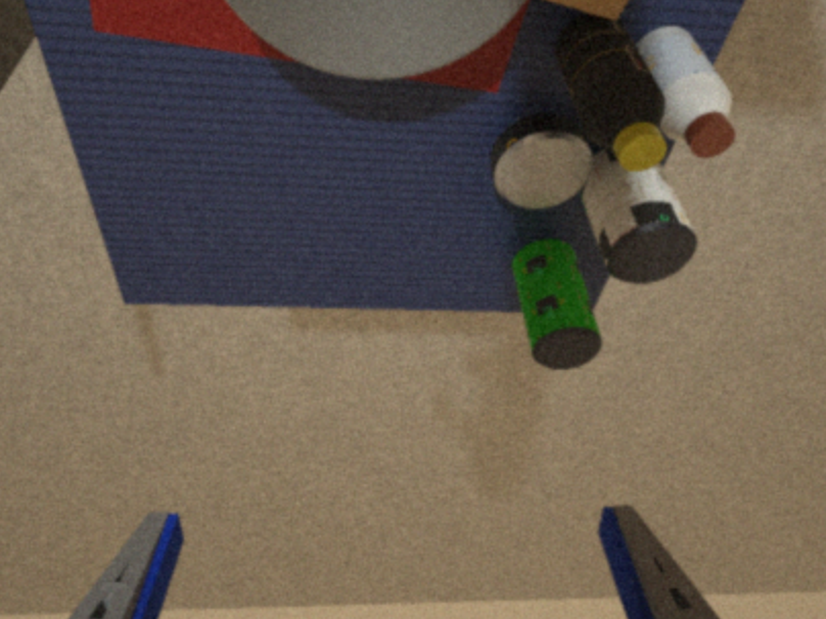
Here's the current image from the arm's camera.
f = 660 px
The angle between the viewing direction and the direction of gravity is 51 deg.
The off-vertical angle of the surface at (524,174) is 90 deg.
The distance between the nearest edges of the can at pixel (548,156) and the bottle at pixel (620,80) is 1.4 in.
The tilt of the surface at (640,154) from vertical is 90 deg.
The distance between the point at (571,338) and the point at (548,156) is 6.6 in.
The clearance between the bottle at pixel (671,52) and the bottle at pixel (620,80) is 0.3 in.
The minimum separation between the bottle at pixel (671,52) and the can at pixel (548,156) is 2.3 in.
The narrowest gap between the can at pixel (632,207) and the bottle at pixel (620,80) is 3.0 in.
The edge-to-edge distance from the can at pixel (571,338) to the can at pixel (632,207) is 2.2 in.
